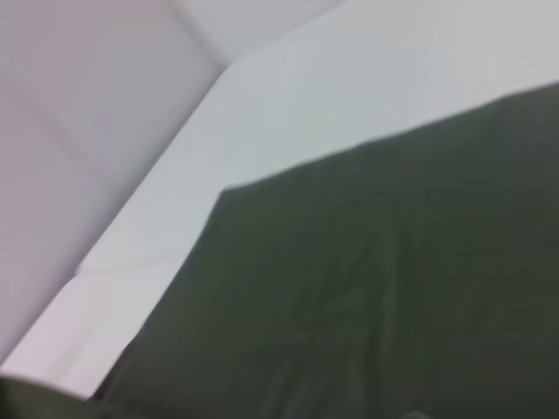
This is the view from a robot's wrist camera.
When you look at this photo, can you tell me which of the two, the spot at pixel (59, 126) or the spot at pixel (305, 352), is positioned farther away from the camera that took it?
Answer:
The spot at pixel (59, 126) is deeper.
What's the depth of the spot at pixel (175, 366) in this frame in millimeters? A rough figure will do.
Answer:
The camera is 508 mm from the spot at pixel (175, 366).
How far apart, point to point, are the spot at pixel (305, 352) and the spot at pixel (328, 286) in millimeters? A rough figure will do.
Answer:
~63 mm
Are the camera and the spot at pixel (41, 106) less than 700 mm apart? True or false?
Answer:
false
does the spot at pixel (328, 286) sit closer to the lens than the spot at pixel (82, 33) does
True or false?
Answer:
true
Q: distance between the spot at pixel (41, 106) and the spot at pixel (103, 188) in millimeters? A rough figure will do.
Answer:
About 177 mm.
